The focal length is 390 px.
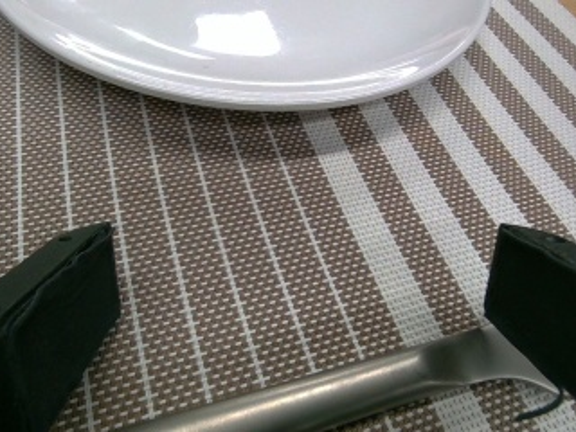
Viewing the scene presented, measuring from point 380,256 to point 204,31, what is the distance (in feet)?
0.344

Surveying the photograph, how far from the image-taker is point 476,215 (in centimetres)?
12.5

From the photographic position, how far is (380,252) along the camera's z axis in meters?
0.113

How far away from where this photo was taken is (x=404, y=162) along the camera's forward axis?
131mm

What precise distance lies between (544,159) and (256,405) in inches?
5.02

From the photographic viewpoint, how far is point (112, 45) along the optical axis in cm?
12.3

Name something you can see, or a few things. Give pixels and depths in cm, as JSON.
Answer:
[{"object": "striped placemat", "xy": [263, 251], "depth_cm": 10.8}]

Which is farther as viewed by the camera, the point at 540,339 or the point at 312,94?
the point at 312,94

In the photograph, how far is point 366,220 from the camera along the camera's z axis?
4.65 inches

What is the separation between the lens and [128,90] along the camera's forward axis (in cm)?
13.0

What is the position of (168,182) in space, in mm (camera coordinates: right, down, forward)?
(-36, -10, 115)

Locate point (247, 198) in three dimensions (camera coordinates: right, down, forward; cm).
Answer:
(-1.2, -0.5, 11.6)

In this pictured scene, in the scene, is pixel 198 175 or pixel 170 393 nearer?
pixel 170 393

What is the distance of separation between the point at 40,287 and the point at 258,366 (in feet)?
0.173

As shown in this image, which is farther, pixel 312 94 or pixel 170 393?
pixel 312 94

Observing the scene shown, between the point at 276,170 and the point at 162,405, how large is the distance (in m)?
0.072

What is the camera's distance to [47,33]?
0.111 metres

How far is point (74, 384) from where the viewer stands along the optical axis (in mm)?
68
